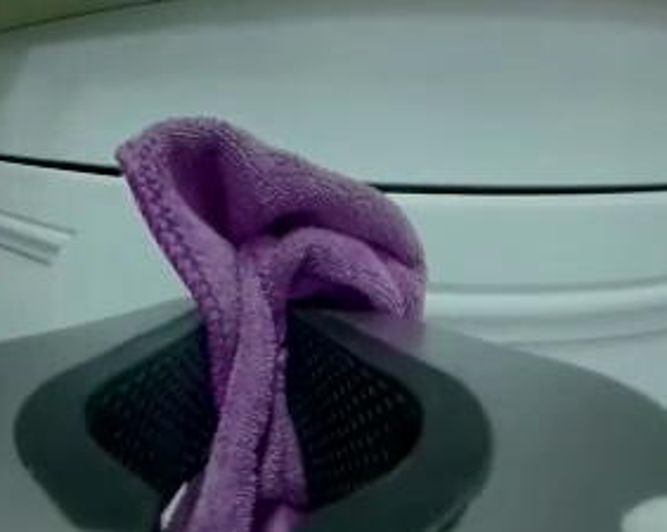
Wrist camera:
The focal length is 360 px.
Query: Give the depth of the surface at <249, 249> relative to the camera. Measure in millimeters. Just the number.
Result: 95
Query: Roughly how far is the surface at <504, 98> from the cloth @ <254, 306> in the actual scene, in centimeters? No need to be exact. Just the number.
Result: 12
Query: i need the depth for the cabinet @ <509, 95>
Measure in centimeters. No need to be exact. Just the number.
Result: 12
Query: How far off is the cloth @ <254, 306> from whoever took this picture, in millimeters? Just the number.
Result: 97
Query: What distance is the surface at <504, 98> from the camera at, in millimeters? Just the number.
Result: 124
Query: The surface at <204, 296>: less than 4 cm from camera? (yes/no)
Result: no
